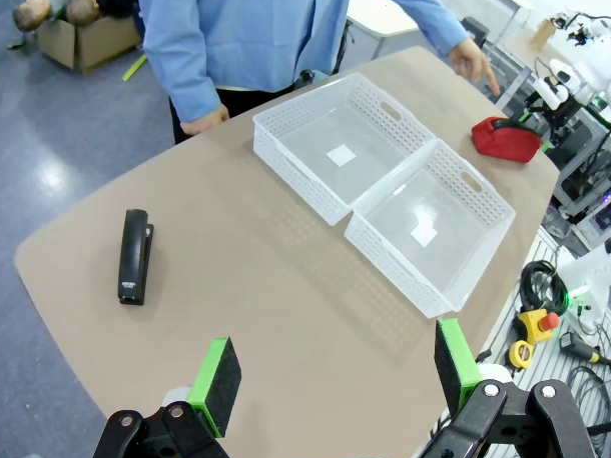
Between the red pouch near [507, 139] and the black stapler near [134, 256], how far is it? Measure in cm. About 82.5 centimeters.
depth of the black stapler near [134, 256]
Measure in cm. About 41.4 centimeters.
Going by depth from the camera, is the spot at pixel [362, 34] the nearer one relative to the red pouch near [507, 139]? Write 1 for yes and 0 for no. 0
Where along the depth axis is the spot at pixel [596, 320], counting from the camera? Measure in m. Approximately 0.771 meters.
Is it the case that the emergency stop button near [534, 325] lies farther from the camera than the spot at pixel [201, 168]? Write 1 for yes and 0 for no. 1
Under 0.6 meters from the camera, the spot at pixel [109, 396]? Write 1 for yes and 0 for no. 1
